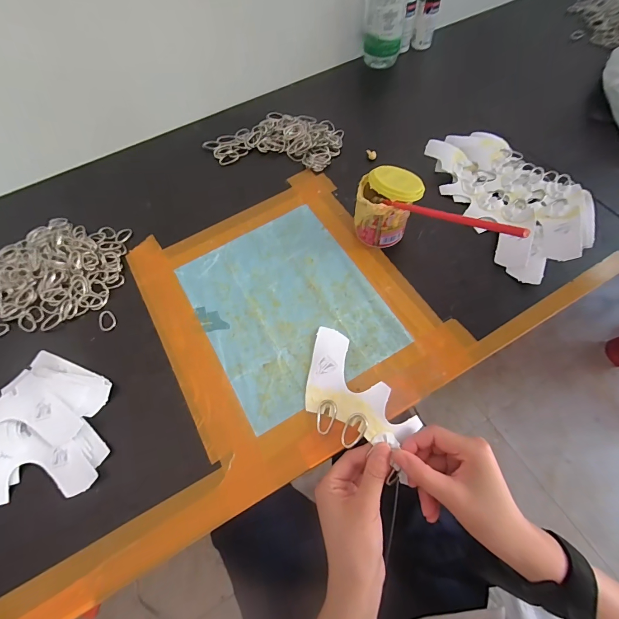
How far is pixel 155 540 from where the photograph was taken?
304mm

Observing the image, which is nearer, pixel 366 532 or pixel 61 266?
pixel 366 532

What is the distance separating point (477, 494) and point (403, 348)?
5.98 inches

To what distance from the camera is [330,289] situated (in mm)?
409

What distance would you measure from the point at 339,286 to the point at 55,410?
1.120 feet

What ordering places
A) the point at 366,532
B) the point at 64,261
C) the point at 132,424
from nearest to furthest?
the point at 366,532 → the point at 132,424 → the point at 64,261

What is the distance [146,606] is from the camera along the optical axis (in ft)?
2.703

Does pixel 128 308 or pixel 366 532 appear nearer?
pixel 366 532

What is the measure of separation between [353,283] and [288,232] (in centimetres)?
12.1

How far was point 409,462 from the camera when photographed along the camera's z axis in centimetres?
29.3

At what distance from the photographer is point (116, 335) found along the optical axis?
15.90 inches

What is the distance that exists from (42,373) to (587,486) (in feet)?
4.141

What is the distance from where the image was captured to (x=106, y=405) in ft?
1.194

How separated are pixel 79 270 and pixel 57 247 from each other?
51mm

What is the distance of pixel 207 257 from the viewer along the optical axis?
1.458 feet

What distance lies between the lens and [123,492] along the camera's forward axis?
0.325m

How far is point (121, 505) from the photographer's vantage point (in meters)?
0.320

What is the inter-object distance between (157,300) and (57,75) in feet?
1.810

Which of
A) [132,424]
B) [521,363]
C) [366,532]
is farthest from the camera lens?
[521,363]

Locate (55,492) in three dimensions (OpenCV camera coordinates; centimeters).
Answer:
(-25.1, 18.1, 32.3)

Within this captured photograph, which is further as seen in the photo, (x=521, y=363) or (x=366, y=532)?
(x=521, y=363)

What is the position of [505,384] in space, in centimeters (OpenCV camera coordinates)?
(61.5, 23.5, 102.6)

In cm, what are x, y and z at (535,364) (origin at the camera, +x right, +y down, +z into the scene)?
(72.0, 17.5, 104.3)
